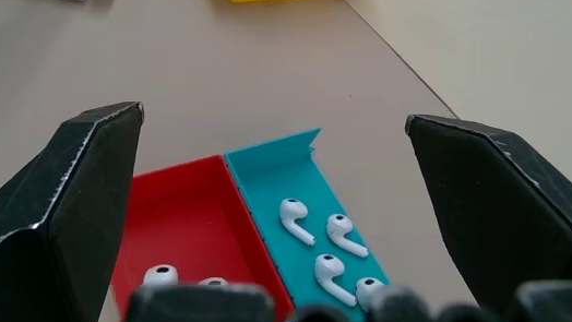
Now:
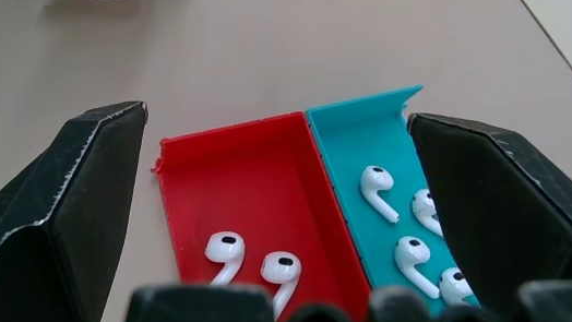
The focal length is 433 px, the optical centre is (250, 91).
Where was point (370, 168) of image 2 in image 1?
[286, 200]
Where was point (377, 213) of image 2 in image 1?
[295, 238]
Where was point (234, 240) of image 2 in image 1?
[167, 270]
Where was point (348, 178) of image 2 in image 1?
[268, 213]
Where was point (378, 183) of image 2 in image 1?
[294, 212]
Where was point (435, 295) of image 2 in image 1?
[352, 302]
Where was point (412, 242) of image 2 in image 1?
[326, 257]
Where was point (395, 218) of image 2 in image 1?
[312, 241]
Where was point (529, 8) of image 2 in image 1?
[411, 67]
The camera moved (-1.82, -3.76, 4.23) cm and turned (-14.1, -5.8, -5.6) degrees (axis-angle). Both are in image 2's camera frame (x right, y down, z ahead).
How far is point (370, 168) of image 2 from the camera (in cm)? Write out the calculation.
Same point in image 1: (286, 200)
Lens distortion: small
Without the rotation = (286, 200) rotated by (14.1, 5.8, 5.6) degrees = (323, 97)
Shift in y = 97 - 168 = -71 px
Pixels from centre = 97 - 91 = 6 px
Depth = (focal length × move down - pixels from centre × move ahead) / shift = (433 × (-3.76) - 6 × 4.23) / (-71) = (-1628.08 - 25.38) / (-71) = -1653.46 / (-71) = 23.3 cm
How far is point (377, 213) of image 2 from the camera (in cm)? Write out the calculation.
Same point in image 1: (295, 238)
Lens distortion: small
Without the rotation = (295, 238) rotated by (14.1, 5.8, 5.6) degrees = (328, 133)
Shift in y = 133 - 213 = -80 px
Pixels from centre = 133 - 91 = 42 px
Depth = (focal length × move down - pixels from centre × move ahead) / shift = (433 × (-3.76) - 42 × 4.23) / (-80) = (-1628.08 - 177.66) / (-80) = -1805.74 / (-80) = 22.6 cm
